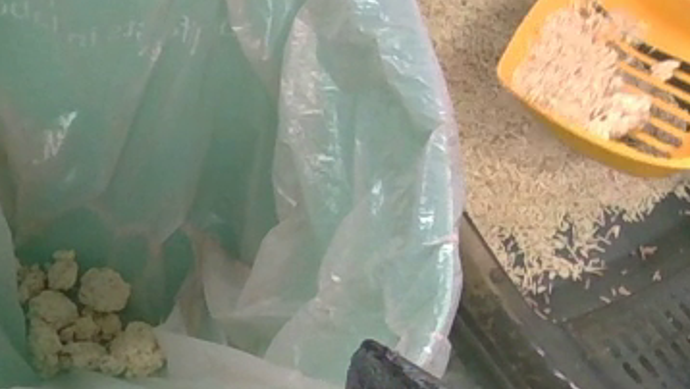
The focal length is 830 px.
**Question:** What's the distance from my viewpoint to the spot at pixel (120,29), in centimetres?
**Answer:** 34.1 centimetres

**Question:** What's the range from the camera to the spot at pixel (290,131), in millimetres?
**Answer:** 330 millimetres

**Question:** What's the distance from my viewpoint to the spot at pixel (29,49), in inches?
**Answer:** 13.7 inches

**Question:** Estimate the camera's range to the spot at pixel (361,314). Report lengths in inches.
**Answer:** 10.6 inches

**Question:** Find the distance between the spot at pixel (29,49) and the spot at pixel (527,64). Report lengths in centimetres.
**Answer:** 24.6 centimetres

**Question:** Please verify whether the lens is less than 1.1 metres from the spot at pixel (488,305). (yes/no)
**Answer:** yes

